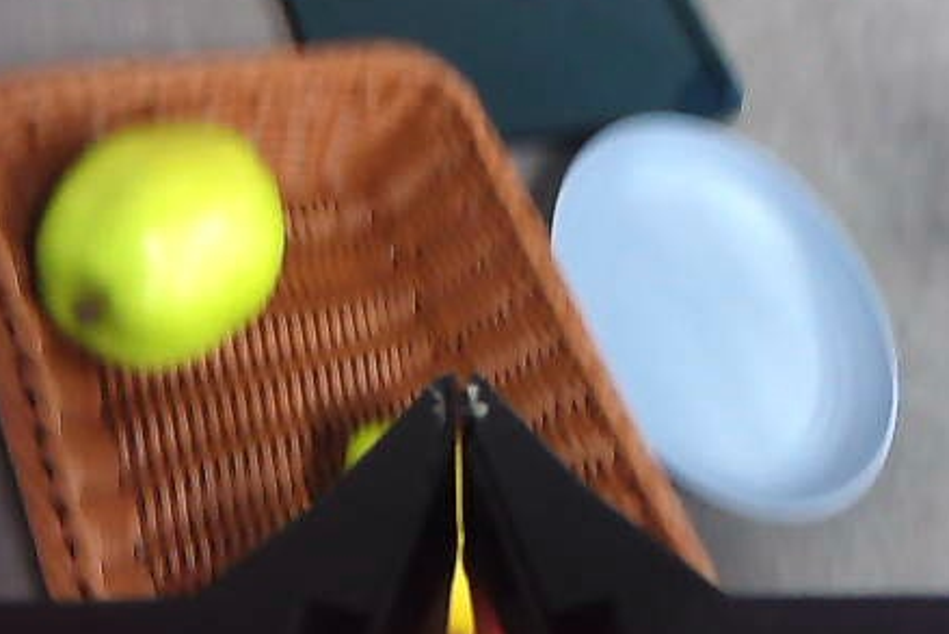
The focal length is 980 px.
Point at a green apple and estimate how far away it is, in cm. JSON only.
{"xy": [158, 243], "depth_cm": 28.5}
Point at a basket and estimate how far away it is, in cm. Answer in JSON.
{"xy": [403, 254], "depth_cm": 40.5}
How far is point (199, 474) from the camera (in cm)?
32.6
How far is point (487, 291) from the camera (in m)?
0.381
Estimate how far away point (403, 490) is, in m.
0.097
